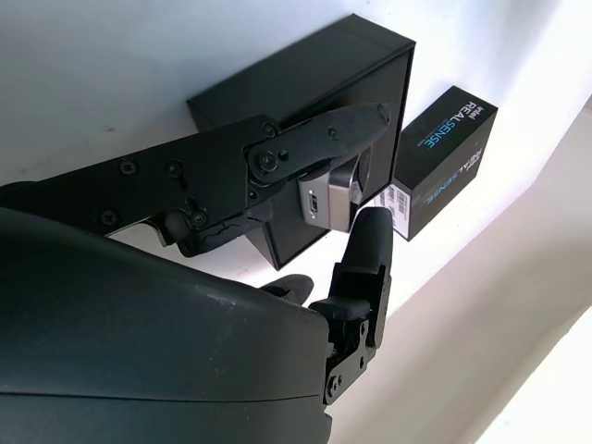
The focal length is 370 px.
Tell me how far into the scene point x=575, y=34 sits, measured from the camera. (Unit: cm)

Around 38.4 centimetres.

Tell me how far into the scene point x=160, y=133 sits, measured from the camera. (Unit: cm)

Around 14.0 centimetres.

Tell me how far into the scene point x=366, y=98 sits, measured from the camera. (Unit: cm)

Around 14.6 centimetres.

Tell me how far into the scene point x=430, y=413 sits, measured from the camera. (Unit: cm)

Around 82.1 centimetres.

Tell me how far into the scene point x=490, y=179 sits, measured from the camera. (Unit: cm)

Around 54.8 centimetres.

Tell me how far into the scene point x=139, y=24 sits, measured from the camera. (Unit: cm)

Around 11.2 centimetres.

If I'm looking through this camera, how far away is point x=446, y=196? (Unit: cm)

Point x=446, y=196 sits about 30.7 centimetres away.

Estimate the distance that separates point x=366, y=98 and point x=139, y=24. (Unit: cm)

They're about 8.5 centimetres apart.

